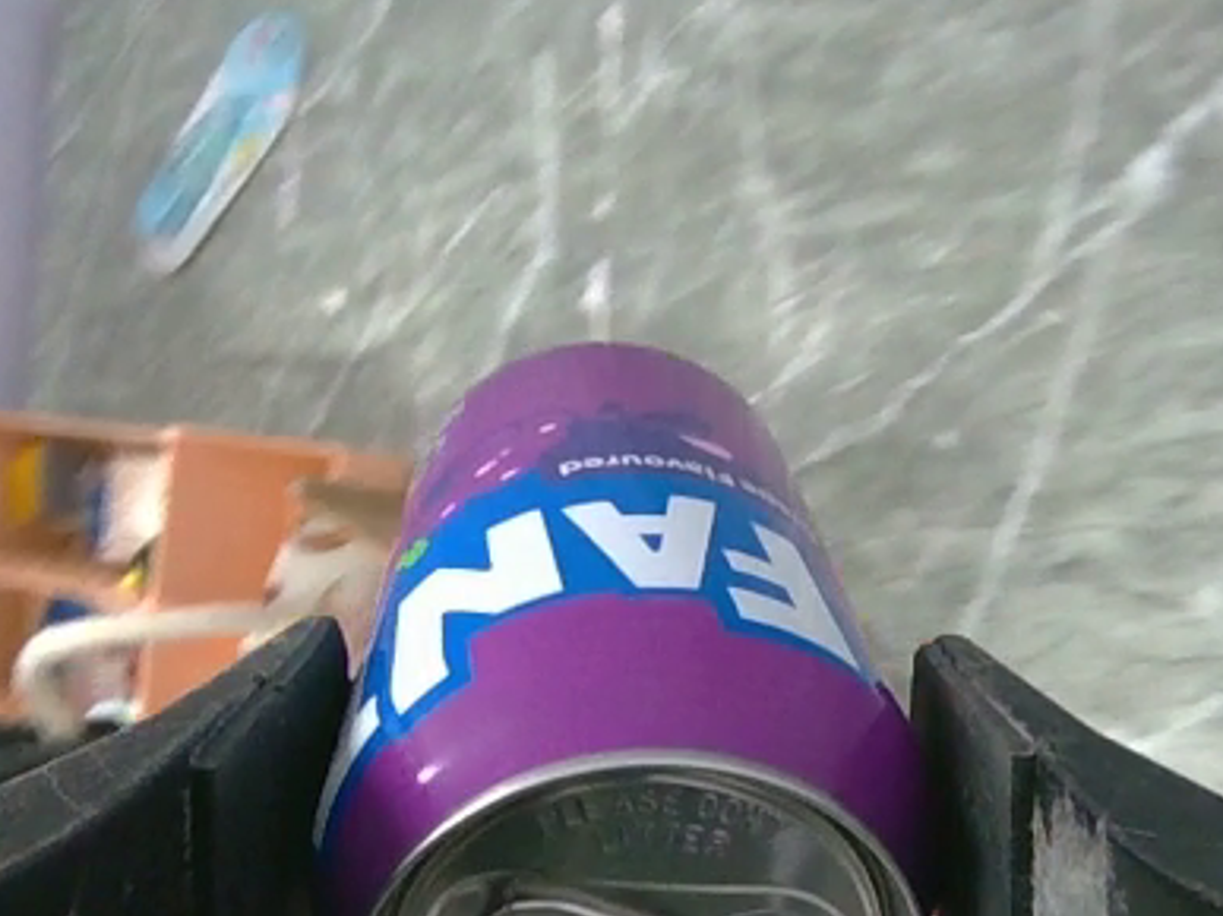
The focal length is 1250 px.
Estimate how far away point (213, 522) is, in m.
0.580
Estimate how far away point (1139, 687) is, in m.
0.390
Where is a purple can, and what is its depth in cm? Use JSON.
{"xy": [620, 825], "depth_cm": 10.9}
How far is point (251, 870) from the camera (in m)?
0.106
